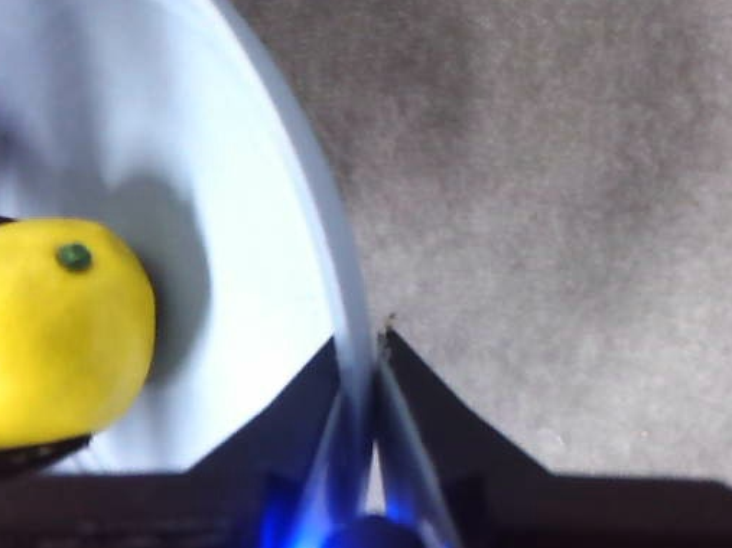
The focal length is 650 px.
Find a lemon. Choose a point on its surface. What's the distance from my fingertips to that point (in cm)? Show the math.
Where the fingertips would meet: pixel (369, 377), depth: about 12.3 cm
Lemon: pixel (29, 323), depth: about 16.7 cm
Forward = object depth - fingertip depth = 16.7 - 12.3 = 4.4 cm
Right of the fingertips: about -8.6 cm
Down from the fingertips: about -0.4 cm
Straight-line distance = sqrt(forward^2 + right^2 + down^2) = sqrt(4.4^2 + (-8.6)^2 + (-0.4)^2) = 9.7 cm
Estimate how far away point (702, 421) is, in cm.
19.4
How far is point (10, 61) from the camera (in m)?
0.20
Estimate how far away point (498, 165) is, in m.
0.22
